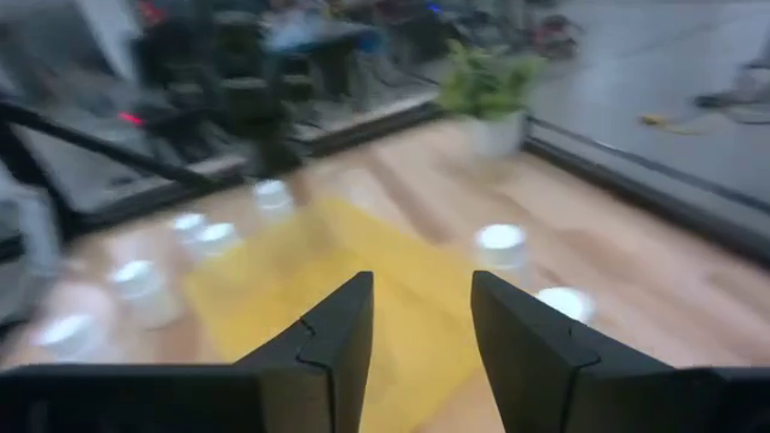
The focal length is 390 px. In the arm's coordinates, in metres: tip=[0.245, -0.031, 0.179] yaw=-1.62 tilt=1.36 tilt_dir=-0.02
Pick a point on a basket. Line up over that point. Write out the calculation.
Basket: pixel (325, 277)
Going straight down, the gripper lands: below the image
Gap right in the image ≈ -0.116 m
Gap up in the image ≈ 0.252 m
Image right, in the arm's axes = (cos(yaw), sin(yaw)) = (cos(-1.62), sin(-1.62)) = (-0.049, -0.999)
Image up, in the arm's axes = (-sin(yaw), cos(yaw)) = (0.999, -0.049)
Move = gap right × image right + gap up × image up = -0.116 × (-0.049, -0.999) + 0.252 × (0.999, -0.049) = (0.257, 0.104) m
New position = tip + move = (0.245, -0.031) + (0.257, 0.104) = (0.502, 0.073) m
Distance to move = √(0.257² + 0.104²) = 0.277 m
Already lined up (within 0.02 m)? 0.277 ≥ 0.02, so no
